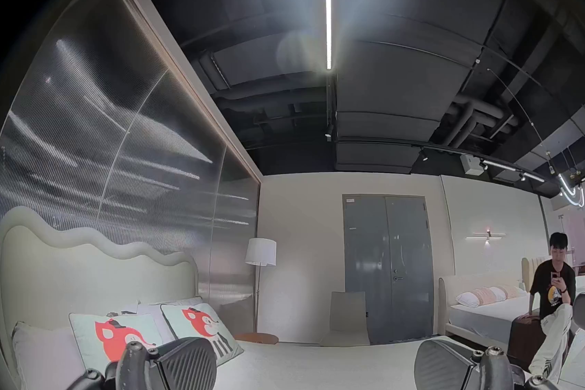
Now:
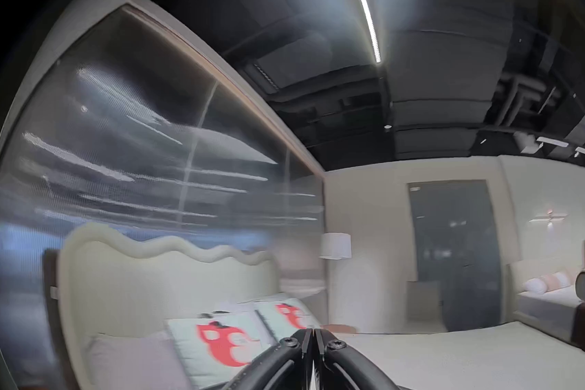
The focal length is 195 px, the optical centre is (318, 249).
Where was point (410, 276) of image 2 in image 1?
[337, 287]
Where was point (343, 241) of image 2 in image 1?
[269, 247]
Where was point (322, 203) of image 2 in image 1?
[256, 208]
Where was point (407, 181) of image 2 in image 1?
[343, 192]
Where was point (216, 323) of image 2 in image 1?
[114, 322]
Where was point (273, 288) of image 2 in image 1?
[189, 291]
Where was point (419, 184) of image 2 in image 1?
[356, 196]
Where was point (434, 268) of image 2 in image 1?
[363, 279]
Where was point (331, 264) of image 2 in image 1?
[258, 271]
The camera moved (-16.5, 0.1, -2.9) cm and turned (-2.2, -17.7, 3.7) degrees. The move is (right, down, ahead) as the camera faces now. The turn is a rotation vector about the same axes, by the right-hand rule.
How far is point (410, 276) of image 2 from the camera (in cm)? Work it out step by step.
In image 1: (337, 287)
Lens distortion: too large to triangulate
Estimated depth ≈ 264.2 cm
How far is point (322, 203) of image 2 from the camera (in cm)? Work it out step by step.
In image 1: (256, 208)
Lens distortion: small
With the camera's turn undone = (256, 208) rotated by (2.2, 17.7, -3.7) degrees = (315, 204)
Disparity in x = 315 - 322 = -7 px, too small to triangulate
Estimated depth ≈ 318.8 cm
